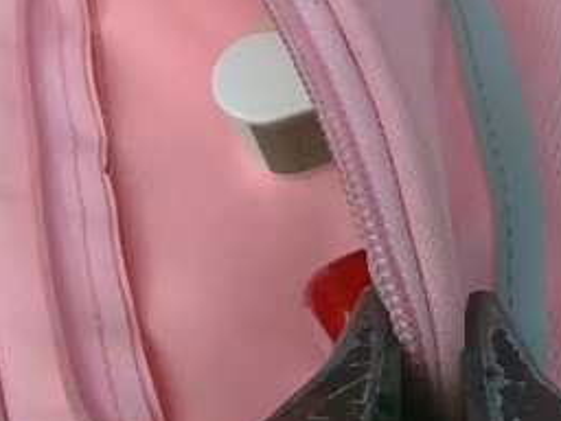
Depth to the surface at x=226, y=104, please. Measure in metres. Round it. 0.23 metres
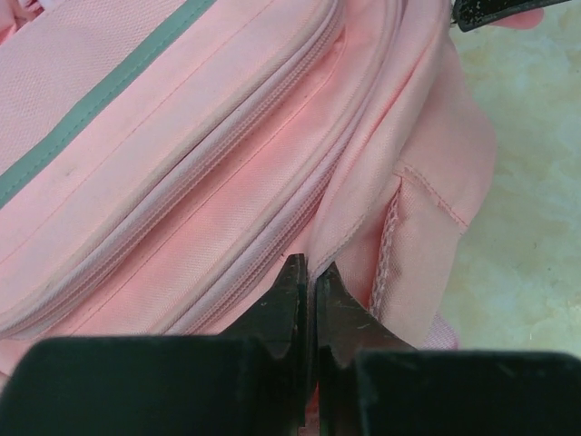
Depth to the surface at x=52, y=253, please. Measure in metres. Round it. 0.16 metres
